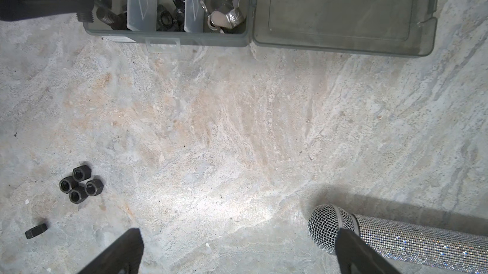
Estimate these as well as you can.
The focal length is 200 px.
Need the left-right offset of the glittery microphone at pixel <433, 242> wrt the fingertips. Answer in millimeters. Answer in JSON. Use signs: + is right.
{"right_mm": 213}

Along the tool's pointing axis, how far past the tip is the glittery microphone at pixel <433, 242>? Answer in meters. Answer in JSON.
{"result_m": 0.075}

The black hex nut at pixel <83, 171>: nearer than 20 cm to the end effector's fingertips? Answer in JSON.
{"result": false}

